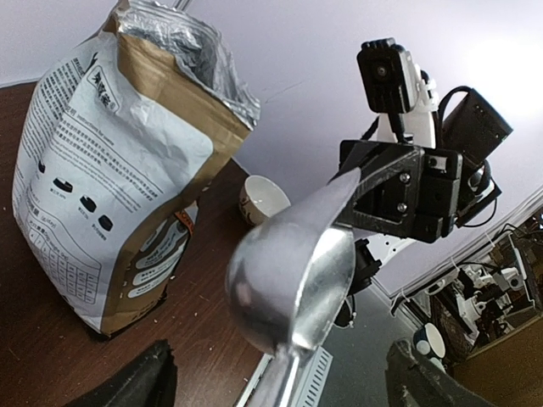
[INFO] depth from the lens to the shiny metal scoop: 8.0 centimetres
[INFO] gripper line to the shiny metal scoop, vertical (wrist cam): up 3.9 centimetres
